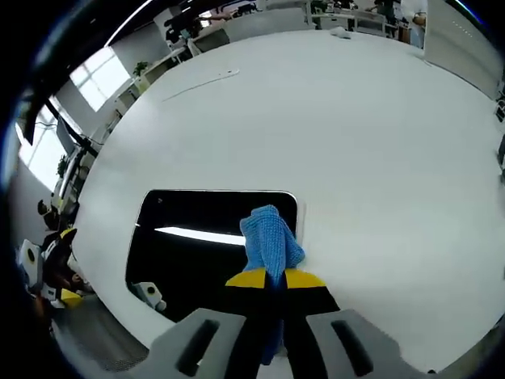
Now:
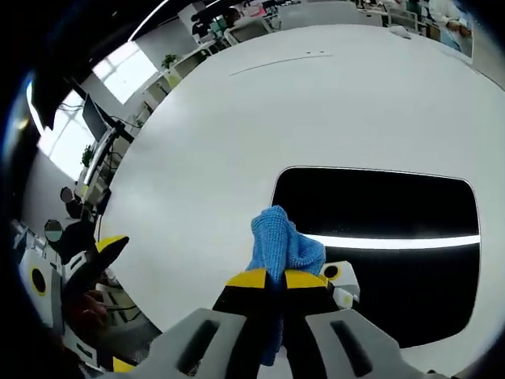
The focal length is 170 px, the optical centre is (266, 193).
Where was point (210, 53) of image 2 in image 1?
[179, 61]
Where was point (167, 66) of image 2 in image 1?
[138, 74]
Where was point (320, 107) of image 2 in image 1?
[190, 133]
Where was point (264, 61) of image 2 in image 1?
[189, 83]
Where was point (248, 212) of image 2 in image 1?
[132, 218]
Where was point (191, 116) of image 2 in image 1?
[127, 142]
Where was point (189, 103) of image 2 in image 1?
[131, 126]
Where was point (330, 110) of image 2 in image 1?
[194, 136]
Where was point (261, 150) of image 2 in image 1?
[146, 175]
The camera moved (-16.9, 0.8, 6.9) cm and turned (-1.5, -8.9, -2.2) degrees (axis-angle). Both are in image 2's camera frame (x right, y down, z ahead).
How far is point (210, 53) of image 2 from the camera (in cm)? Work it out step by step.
Match in image 1: (179, 61)
Lens distortion: too large to triangulate
Depth by eye ≈ 258.9 cm
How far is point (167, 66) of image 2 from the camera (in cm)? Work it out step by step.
Match in image 1: (138, 74)
Lens distortion: too large to triangulate
Depth by eye ≈ 270.4 cm
